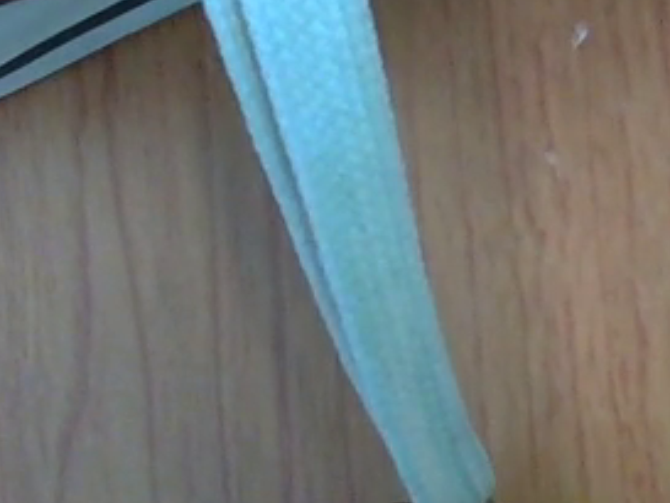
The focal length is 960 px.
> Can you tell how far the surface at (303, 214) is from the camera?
7cm
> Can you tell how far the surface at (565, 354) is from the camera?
10cm
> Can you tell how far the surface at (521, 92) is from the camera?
10cm
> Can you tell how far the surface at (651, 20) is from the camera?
9cm
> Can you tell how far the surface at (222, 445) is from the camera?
12cm
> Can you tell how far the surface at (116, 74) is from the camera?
12cm
